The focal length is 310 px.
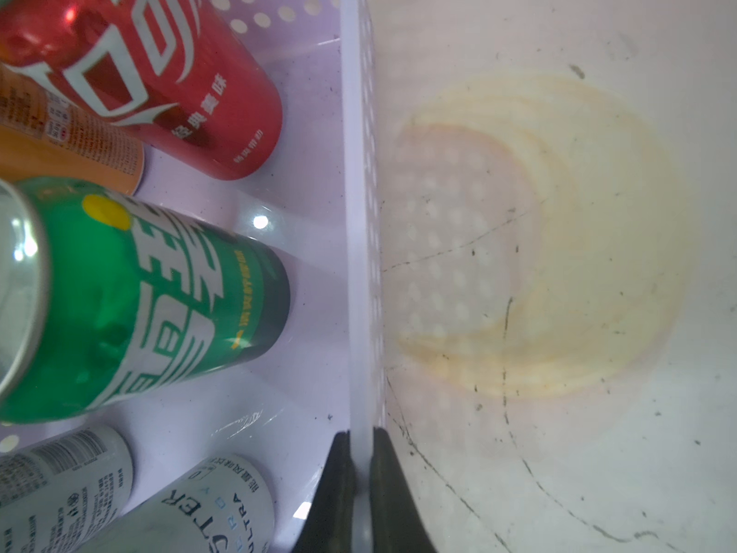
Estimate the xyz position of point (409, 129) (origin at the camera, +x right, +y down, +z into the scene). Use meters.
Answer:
(0.022, -0.075, 0.169)

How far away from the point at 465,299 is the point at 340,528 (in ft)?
0.379

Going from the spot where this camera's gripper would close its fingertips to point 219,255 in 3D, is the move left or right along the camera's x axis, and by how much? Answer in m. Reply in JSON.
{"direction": "left", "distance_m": 0.055}

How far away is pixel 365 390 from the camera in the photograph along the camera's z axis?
0.082 meters

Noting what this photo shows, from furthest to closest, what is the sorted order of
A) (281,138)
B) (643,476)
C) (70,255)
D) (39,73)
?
1. (281,138)
2. (643,476)
3. (39,73)
4. (70,255)

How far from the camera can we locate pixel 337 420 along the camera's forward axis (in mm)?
165

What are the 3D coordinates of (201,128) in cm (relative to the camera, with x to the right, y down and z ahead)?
(-7.5, -6.2, 13.4)

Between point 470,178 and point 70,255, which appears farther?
point 470,178

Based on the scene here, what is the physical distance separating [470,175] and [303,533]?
0.501ft

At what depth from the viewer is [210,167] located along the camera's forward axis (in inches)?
6.34

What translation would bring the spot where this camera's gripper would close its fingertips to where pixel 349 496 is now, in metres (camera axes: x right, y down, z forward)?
(-0.002, -0.002, -0.025)

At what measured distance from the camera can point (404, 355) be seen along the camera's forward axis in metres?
0.162

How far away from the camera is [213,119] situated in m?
0.135

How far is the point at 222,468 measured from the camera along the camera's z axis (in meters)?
0.159

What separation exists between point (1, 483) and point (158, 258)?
15.3cm

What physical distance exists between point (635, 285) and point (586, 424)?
0.203 ft

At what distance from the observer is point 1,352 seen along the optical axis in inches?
2.59

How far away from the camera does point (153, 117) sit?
118 millimetres

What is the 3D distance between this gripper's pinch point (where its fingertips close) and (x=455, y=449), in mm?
79

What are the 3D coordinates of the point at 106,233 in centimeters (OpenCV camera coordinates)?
(-6.8, -1.0, 7.8)

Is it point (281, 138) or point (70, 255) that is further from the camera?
point (281, 138)

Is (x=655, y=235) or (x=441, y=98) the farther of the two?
(x=441, y=98)

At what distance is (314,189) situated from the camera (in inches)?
6.80

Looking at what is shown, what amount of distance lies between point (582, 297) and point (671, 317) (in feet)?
0.112

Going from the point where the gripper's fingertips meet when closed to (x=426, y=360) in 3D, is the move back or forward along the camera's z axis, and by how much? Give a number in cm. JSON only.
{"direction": "forward", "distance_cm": 6.3}

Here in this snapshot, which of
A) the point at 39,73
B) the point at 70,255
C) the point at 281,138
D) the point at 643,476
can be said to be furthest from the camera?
the point at 281,138

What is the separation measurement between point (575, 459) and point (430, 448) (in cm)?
6.3
